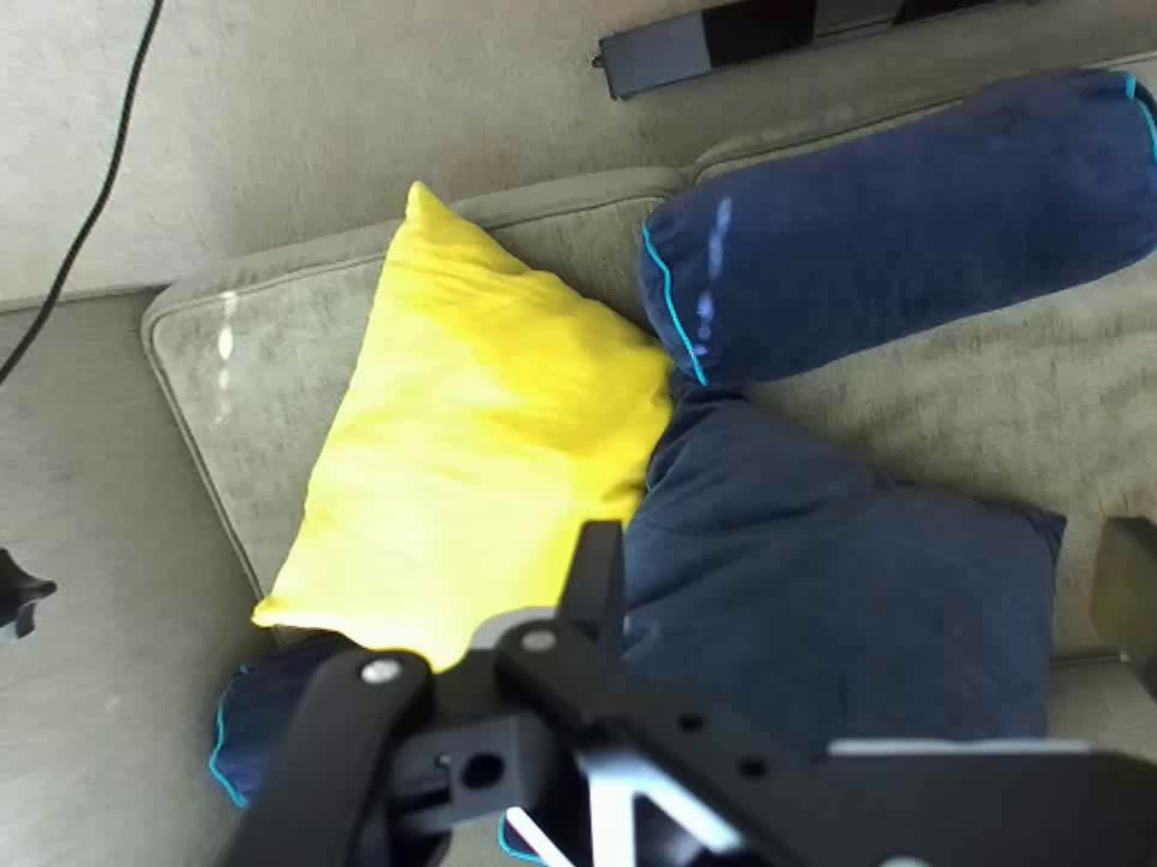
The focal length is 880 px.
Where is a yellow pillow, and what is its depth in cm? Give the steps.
Pixel: (503, 417)
Edge pixels: (341, 404), (632, 511)
Span in pixels = sqrt((632 - 341)^2 + (511 - 404)^2) = 310 px
Physical span: about 28.4 cm
Distance = focal length * physical span / span in pixels = 880 * 28.4 / 310 = 80.6 cm
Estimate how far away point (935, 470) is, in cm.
86.3
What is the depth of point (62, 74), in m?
1.288
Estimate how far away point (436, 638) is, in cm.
77.3
